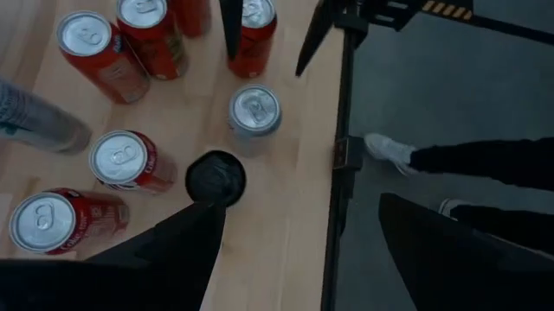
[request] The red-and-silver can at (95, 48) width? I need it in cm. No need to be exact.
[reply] I'd estimate 6 cm.
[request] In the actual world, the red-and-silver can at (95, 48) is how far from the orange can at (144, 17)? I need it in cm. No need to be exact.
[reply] It's about 6 cm.
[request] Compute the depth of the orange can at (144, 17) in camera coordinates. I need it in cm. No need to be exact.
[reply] The camera is 31 cm from the orange can at (144, 17).
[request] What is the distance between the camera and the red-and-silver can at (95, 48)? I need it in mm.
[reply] I'd say 294 mm.
